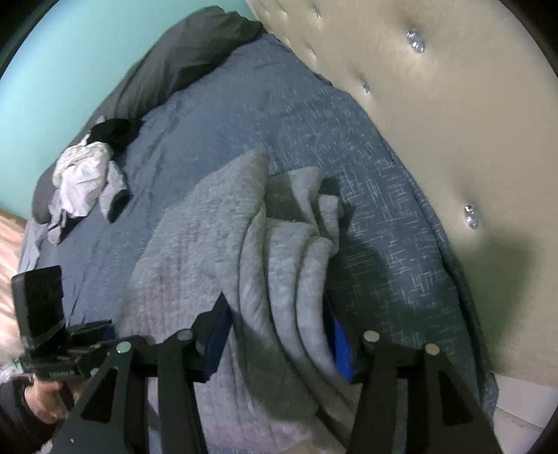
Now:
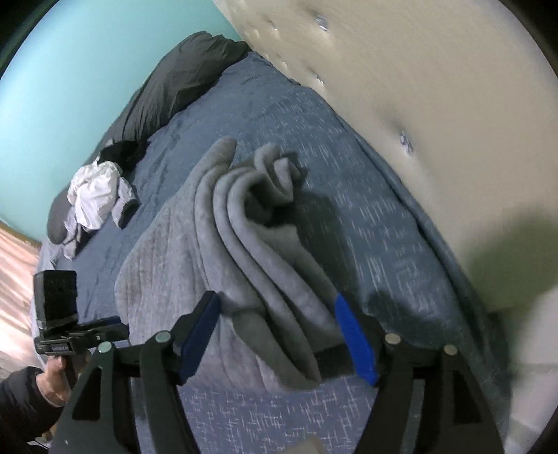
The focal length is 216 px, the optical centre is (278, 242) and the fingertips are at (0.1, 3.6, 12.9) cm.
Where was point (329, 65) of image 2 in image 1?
[398, 87]
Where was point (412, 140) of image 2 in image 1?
[480, 217]
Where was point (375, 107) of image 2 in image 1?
[451, 174]
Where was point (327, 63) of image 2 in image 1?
[397, 82]
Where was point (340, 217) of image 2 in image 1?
[390, 281]
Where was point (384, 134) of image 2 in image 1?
[449, 198]
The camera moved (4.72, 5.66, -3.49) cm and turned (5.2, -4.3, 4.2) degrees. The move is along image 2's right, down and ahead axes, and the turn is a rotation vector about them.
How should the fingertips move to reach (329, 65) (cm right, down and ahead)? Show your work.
Same point in image 1: (398, 87)
Lens distortion: too large to triangulate
Depth by eye ≈ 16.4 cm
Right of the camera ≈ 5.3 cm
Down from the camera ≈ -18.4 cm
From the fingertips = (right, down, depth) − fingertips = (5.3, -18.4, 16.4) − (0.1, 3.6, 12.9) = (5.2, -22.0, 3.5) cm
Between the fingers? no
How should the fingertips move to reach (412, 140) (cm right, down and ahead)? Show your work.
Same point in image 1: (480, 217)
Lens distortion: too large to triangulate
Depth by eye ≈ 11.9 cm
Right of the camera ≈ 9.5 cm
Down from the camera ≈ -7.2 cm
From the fingertips = (right, down, depth) − fingertips = (9.5, -7.2, 11.9) − (0.1, 3.6, 12.9) = (9.4, -10.8, -1.0) cm
Between the fingers? no
